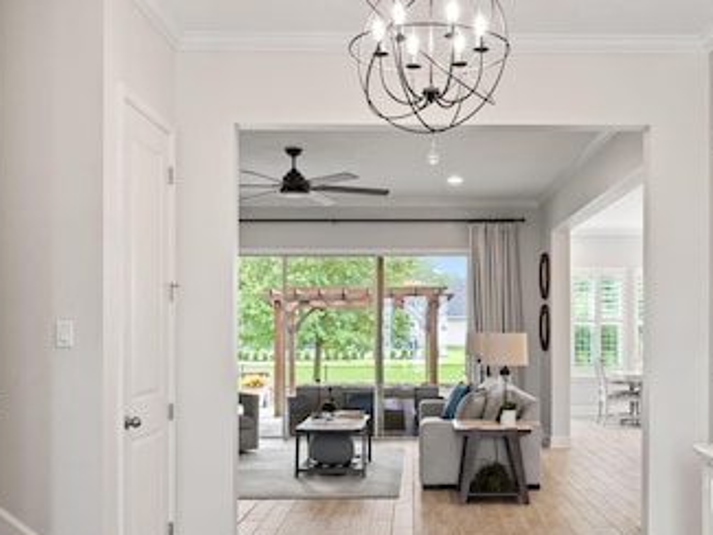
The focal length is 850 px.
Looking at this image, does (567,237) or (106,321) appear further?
(567,237)

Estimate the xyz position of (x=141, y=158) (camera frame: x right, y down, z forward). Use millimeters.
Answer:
(-1017, -510, 4226)

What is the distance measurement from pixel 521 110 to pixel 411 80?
0.63 m

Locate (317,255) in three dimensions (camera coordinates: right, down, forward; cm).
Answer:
(-47, -14, 1065)

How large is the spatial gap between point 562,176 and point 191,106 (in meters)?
5.04

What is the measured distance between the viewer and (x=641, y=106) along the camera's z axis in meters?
4.71

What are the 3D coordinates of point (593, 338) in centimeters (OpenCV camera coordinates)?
(359, 108, 1260)

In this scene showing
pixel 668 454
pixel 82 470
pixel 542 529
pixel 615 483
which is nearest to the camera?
pixel 82 470

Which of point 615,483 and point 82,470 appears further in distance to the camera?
point 615,483

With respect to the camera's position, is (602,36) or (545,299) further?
(545,299)

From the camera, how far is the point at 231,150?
190 inches

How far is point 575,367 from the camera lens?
12.6 meters

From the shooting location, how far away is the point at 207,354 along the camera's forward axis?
472cm

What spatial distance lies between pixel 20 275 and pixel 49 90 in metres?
0.79

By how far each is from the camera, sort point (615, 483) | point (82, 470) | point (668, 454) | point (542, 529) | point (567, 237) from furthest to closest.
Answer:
point (567, 237) → point (615, 483) → point (542, 529) → point (668, 454) → point (82, 470)

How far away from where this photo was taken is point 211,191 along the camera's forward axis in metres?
4.80

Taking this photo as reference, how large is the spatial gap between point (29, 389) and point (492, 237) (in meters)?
7.43

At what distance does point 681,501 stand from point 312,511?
271 cm

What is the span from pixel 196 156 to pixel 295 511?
2.77 m

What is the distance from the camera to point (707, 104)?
15.3ft

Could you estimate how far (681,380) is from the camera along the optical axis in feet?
15.1

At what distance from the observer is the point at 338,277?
11.2 metres

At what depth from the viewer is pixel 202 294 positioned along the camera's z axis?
4755 mm
